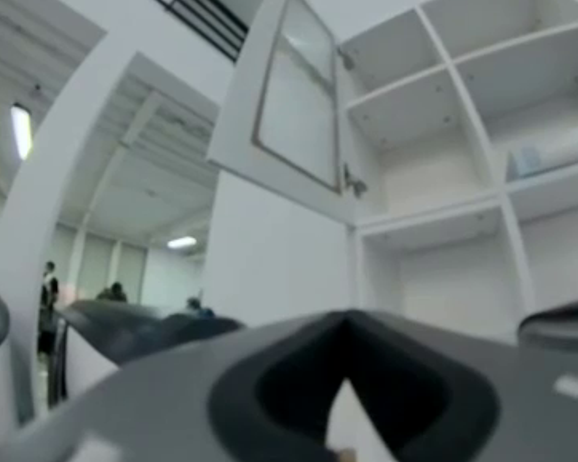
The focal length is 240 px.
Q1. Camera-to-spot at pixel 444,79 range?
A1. Maybe 39.6 cm.

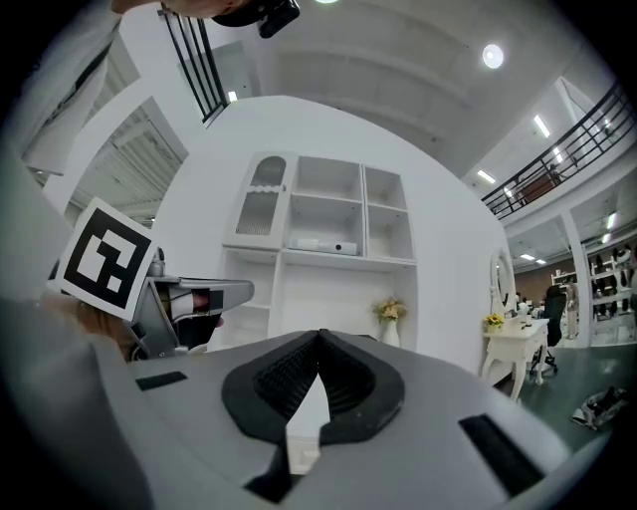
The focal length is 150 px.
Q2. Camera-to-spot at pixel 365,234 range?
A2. Maybe 72.9 cm.

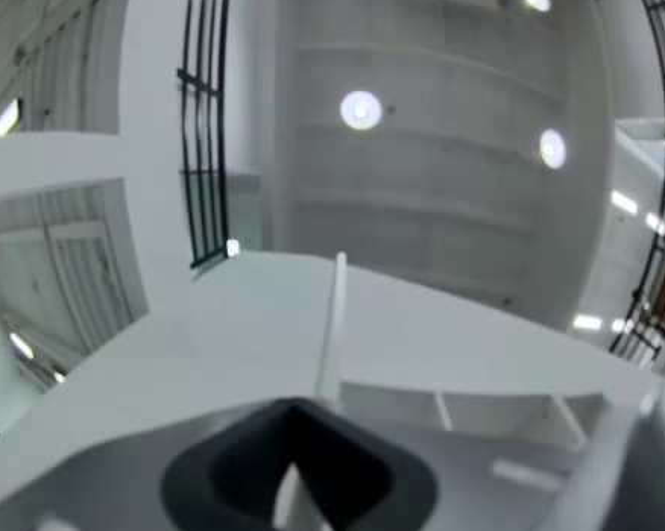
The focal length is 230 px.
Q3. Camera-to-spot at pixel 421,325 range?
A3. Maybe 127.6 cm.

